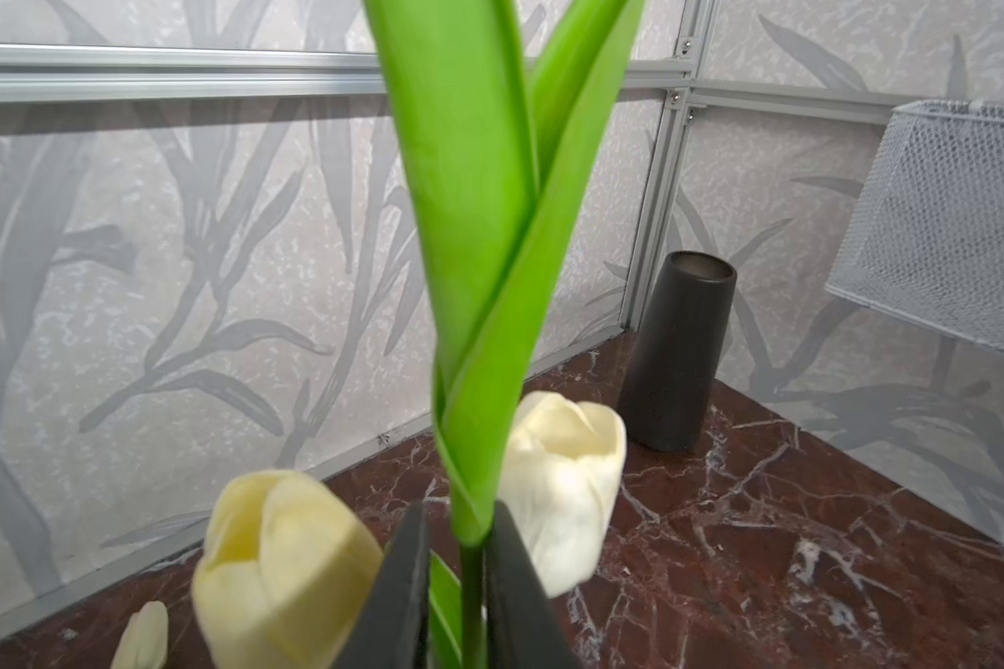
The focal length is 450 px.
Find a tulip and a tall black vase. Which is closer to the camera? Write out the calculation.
Tulip: pixel (288, 624), depth ~ 7.5 cm
Tall black vase: pixel (661, 410), depth ~ 51.2 cm
Depths: 7.5 < 51.2
Closer to the camera: tulip
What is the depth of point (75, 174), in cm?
31.4
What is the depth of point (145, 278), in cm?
36.2
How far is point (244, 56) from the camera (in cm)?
31.1
